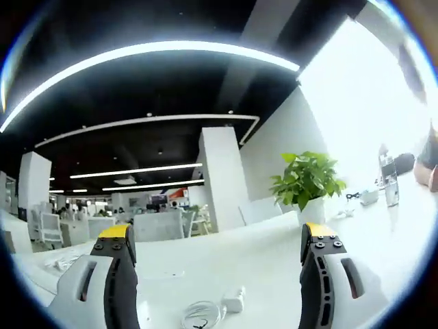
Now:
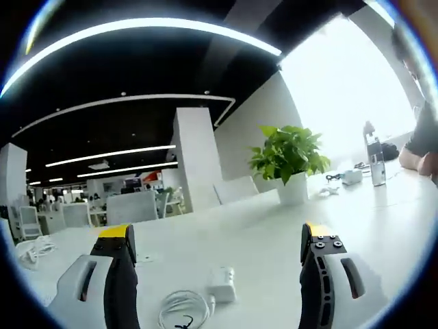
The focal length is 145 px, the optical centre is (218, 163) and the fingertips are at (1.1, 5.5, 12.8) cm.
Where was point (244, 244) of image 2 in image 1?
[259, 266]
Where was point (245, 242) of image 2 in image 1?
[260, 264]
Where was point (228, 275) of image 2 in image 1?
[239, 292]
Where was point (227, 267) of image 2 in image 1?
[240, 286]
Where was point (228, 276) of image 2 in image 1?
[239, 292]
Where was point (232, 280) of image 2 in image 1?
[241, 295]
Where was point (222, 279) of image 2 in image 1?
[233, 294]
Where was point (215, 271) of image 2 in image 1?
[229, 288]
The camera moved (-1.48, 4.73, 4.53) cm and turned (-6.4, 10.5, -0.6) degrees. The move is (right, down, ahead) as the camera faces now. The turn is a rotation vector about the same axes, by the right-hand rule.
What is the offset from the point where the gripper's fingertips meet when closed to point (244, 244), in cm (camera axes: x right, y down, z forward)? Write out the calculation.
Match in image 1: (259, 266)
Lens distortion: too large to triangulate
Estimated depth: about 31.3 cm
Right of the camera: about 6.4 cm
Down from the camera: about 20.1 cm
From the fingertips = (right, down, depth) - fingertips = (6.4, 20.1, 31.3) - (1.1, 5.5, 12.8) = (5.3, 14.6, 18.5) cm
Would closing now pinch that exact spot? no
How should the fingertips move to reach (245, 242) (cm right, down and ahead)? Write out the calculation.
Match in image 1: (260, 264)
Lens distortion: too large to triangulate
Estimated depth: about 32.6 cm
Right of the camera: about 6.8 cm
Down from the camera: about 20.2 cm
From the fingertips = (right, down, depth) - fingertips = (6.8, 20.2, 32.6) - (1.1, 5.5, 12.8) = (5.7, 14.7, 19.8) cm
Would closing now pinch that exact spot? no
